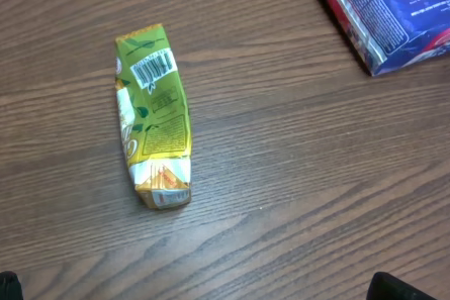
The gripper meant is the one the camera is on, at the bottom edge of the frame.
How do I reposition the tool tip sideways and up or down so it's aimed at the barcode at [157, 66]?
left by 0.9 in, then up by 1.5 in
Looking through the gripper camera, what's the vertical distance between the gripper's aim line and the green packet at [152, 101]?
up by 0.6 in
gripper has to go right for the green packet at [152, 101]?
no
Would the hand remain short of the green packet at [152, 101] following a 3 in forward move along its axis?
yes
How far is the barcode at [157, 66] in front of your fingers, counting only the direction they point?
7.1 in
